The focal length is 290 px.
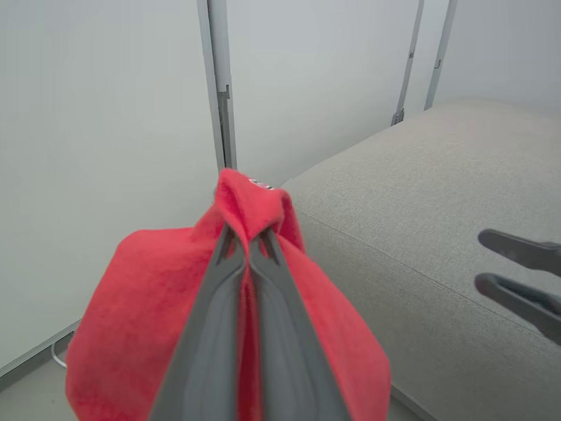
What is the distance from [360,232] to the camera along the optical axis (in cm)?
46.8

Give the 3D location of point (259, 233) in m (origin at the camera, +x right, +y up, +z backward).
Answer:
(-0.007, -0.007, -0.090)

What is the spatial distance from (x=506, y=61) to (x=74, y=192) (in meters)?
1.471

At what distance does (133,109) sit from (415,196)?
0.559 meters

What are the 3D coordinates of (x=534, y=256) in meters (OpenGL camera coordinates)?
(0.129, -0.024, -0.152)

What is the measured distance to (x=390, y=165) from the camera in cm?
60.3

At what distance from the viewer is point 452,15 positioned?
3.801 ft

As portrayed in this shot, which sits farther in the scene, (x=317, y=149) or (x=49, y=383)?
(x=317, y=149)

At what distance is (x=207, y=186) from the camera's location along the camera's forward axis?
0.772 meters

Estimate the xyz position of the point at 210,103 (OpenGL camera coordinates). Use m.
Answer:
(-0.171, 0.264, -0.680)

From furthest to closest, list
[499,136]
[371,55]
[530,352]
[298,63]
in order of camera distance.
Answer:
[371,55] → [298,63] → [499,136] → [530,352]

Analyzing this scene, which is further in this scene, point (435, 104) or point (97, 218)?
point (435, 104)

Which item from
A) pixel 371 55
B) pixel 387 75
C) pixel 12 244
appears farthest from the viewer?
pixel 387 75

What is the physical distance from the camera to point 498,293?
127 mm

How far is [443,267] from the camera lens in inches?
15.73

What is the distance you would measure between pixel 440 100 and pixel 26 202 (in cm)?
154.6

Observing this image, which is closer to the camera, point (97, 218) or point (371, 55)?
point (97, 218)

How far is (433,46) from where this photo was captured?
1248 millimetres

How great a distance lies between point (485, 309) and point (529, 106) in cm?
107.7

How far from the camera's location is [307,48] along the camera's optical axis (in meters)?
0.842

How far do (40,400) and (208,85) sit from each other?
2.578 ft

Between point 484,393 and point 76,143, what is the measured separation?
2.396 feet

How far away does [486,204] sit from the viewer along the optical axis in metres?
0.481
